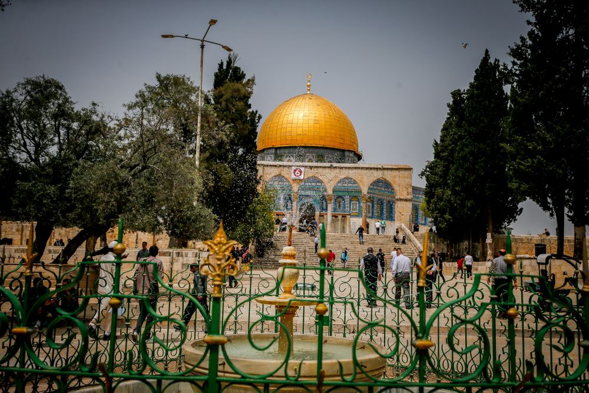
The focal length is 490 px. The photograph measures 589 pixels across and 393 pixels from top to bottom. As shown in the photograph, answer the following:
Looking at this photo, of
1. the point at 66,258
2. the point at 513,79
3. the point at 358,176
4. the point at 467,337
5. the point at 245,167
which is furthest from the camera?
the point at 358,176

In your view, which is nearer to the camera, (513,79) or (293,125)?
(513,79)

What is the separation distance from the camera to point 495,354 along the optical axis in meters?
2.96

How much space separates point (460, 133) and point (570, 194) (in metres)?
7.63

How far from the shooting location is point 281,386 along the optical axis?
7.88ft

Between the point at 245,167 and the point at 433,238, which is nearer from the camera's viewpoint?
the point at 245,167

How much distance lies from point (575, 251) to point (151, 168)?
541 inches

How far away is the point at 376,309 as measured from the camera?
33.8 feet

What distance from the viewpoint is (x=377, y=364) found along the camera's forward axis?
330 centimetres

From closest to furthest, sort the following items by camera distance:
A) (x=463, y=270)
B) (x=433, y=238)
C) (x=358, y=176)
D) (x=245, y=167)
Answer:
(x=463, y=270)
(x=245, y=167)
(x=433, y=238)
(x=358, y=176)

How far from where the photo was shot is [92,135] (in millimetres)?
11531

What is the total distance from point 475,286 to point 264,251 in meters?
22.5

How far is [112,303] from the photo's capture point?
96.6 inches

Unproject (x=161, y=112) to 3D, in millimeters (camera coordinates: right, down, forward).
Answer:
(-3295, -2080, 12148)

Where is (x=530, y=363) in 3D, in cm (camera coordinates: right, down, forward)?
(111, 79, 232)

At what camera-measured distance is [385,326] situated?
272 centimetres

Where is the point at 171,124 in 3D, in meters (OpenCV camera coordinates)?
(-3.15, -1.85, 12.55)

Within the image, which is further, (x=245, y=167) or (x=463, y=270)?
(x=245, y=167)

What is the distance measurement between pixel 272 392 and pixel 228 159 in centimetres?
1763

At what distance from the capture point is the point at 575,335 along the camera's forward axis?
27.4 ft

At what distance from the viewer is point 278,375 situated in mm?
3152

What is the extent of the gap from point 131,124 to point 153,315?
10196 mm

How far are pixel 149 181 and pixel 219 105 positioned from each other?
944 cm
